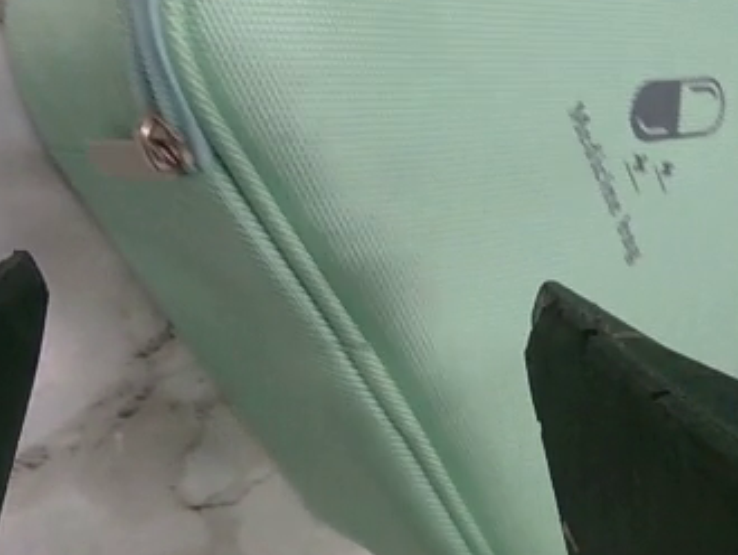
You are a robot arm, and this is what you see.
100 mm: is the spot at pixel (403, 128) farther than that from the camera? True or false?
True
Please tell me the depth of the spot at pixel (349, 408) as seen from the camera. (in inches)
Somewhere near 8.1 in.
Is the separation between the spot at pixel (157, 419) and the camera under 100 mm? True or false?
False
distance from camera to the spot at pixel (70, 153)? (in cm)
It's about 22.3 cm away.
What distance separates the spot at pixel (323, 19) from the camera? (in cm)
That's 16.6 cm.
